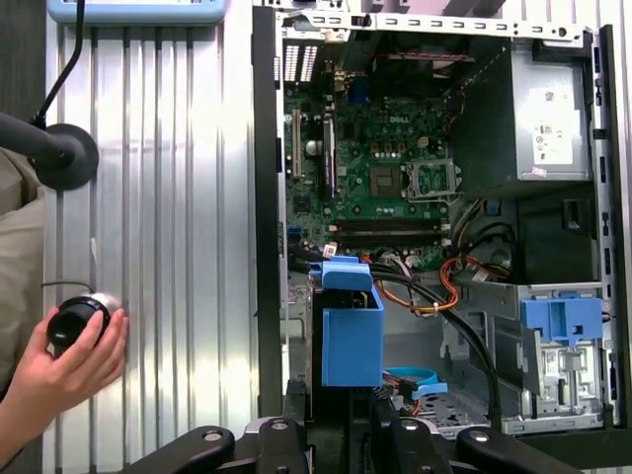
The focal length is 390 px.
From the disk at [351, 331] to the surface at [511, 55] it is 39 cm.
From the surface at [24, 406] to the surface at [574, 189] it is 65 cm.
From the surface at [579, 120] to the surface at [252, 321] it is 43 cm.
